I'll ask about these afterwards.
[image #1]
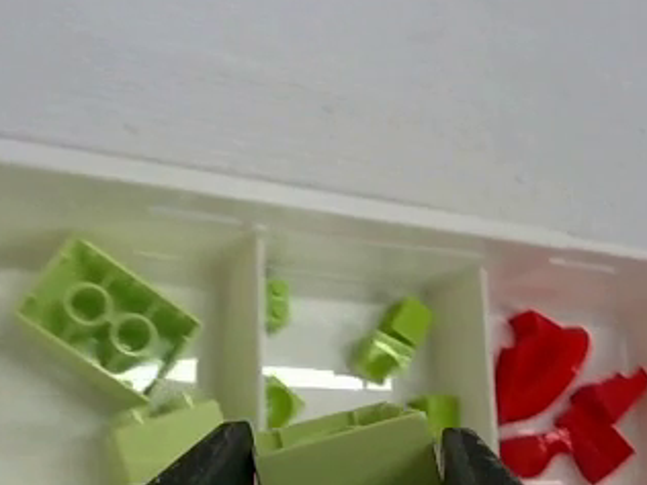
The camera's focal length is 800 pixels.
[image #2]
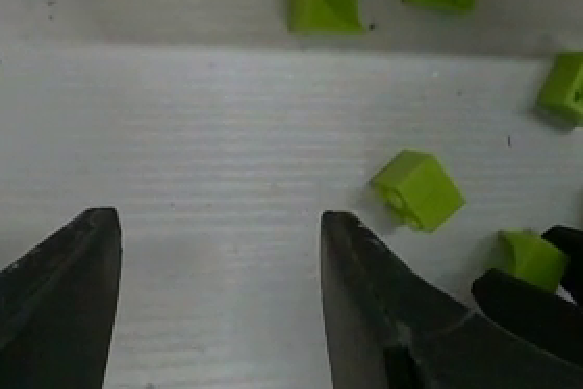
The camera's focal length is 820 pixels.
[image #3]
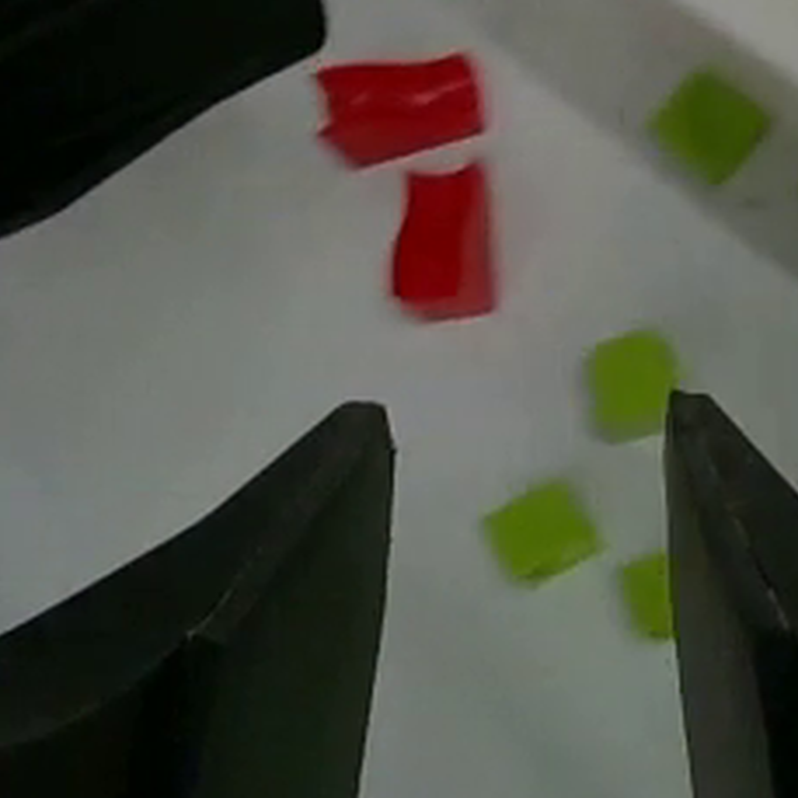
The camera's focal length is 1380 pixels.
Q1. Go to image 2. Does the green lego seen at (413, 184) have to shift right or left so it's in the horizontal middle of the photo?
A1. left

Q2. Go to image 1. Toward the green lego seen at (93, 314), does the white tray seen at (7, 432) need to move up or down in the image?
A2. up

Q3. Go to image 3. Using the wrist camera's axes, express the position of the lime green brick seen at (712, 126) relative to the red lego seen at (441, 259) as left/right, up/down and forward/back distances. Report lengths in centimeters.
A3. right by 5.3 centimeters, then up by 2.6 centimeters, then back by 0.3 centimeters

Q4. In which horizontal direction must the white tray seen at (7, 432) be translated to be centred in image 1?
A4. right

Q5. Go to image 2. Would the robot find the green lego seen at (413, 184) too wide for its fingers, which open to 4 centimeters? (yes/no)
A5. no

